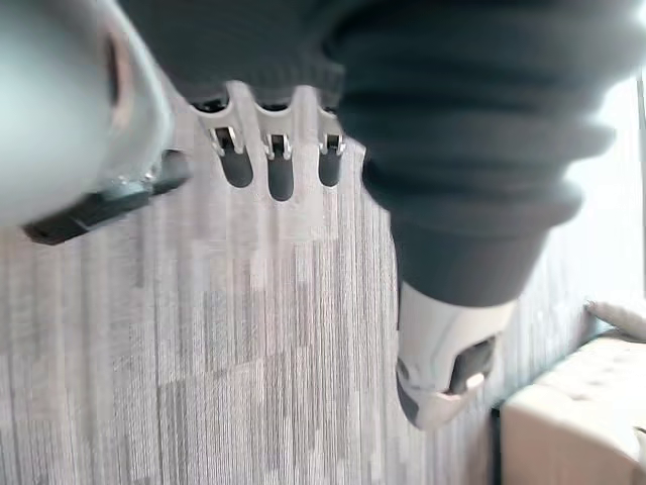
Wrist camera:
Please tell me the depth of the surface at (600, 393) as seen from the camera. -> Approximately 50.5 in.
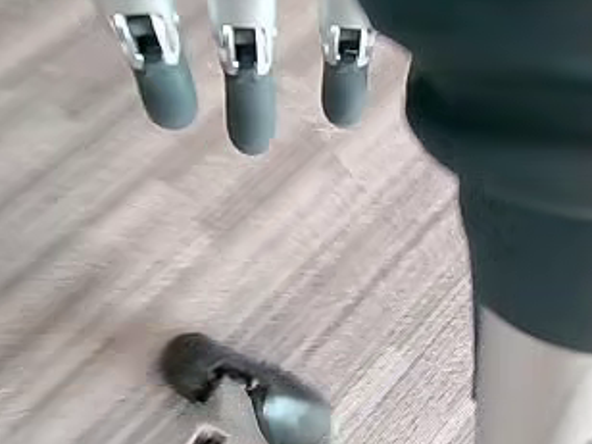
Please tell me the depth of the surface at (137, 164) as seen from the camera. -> Approximately 24.0 in.
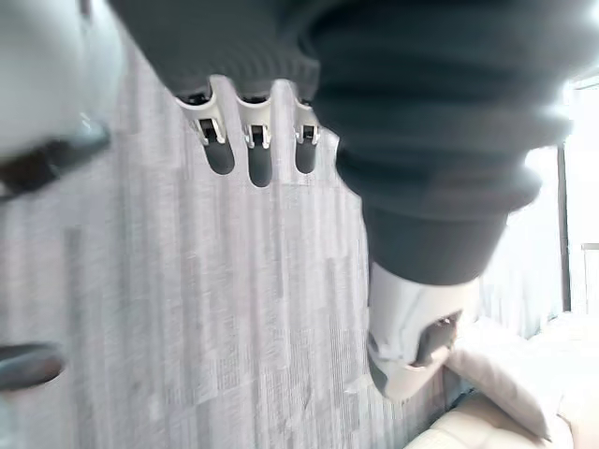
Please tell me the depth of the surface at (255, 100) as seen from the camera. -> Approximately 5.7 in.
